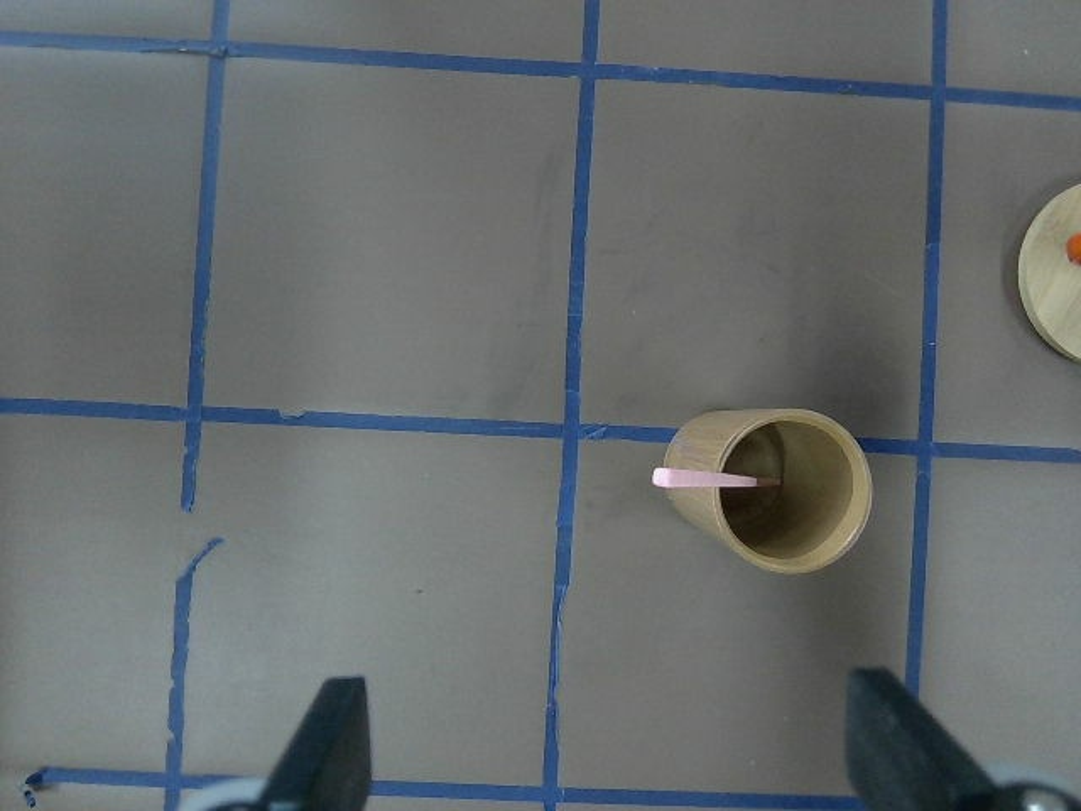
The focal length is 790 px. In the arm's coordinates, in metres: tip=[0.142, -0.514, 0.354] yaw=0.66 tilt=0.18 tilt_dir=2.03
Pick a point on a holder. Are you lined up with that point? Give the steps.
Holder: at (811, 504)
Going straight down, the gripper lands at: (545, 531)
Gap right in the image ≈ 0.152 m
Gap up in the image ≈ 0.019 m
Image right, in the arm's axes = (cos(yaw), sin(yaw)) = (cos(0.66), sin(0.66)) = (0.790, 0.613)
Image up, in the arm's axes = (-sin(yaw), cos(yaw)) = (-0.613, 0.790)
Move = gap right × image right + gap up × image up = 0.152 × (0.790, 0.613) + 0.019 × (-0.613, 0.790) = (0.108, 0.108) m
Goal = tip + move = (0.142, -0.514) + (0.108, 0.108) = (0.250, -0.406) m
Distance to move = √(0.108² + 0.108²) = 0.153 m
Lined up (within 0.02 m)? 0.153 ≥ 0.02, so no
